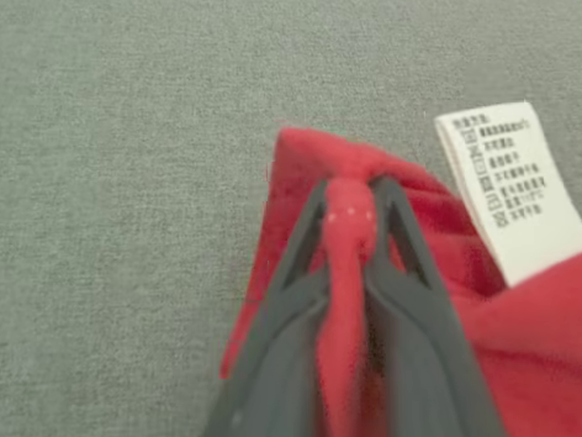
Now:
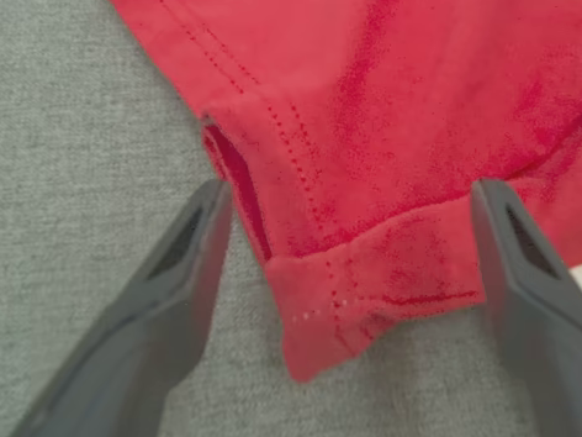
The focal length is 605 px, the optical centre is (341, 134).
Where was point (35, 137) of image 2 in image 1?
out of view
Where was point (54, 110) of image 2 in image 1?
out of view
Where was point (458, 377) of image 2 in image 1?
out of view
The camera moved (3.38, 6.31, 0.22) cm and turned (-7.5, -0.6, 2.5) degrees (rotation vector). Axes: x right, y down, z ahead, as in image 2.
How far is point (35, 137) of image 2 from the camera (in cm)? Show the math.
Match in image 1: out of view, so can't triangulate
Depth ~ 14.8 cm
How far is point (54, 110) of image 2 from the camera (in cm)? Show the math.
Match in image 1: out of view, so can't triangulate
Depth ~ 15.3 cm
